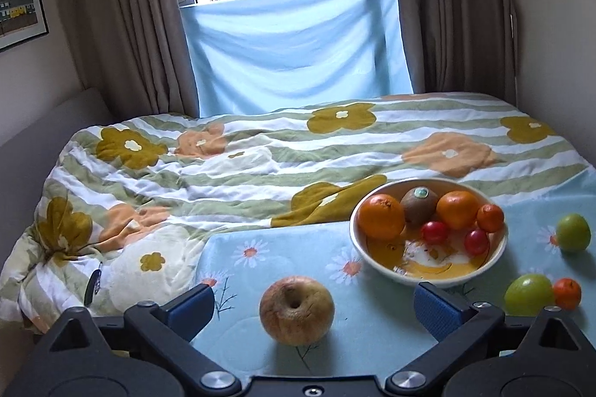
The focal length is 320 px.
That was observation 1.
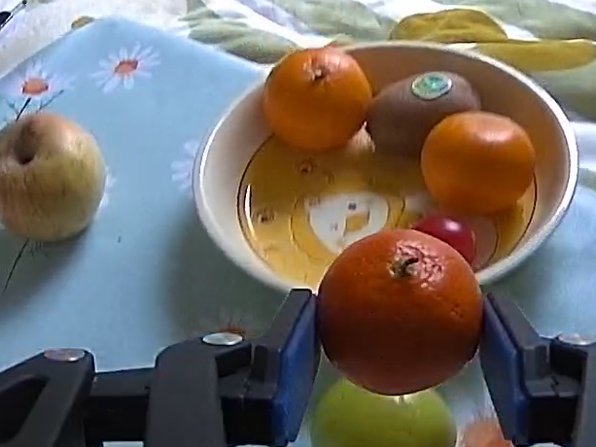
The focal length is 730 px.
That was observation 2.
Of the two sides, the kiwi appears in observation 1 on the right.
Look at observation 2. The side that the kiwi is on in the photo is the right.
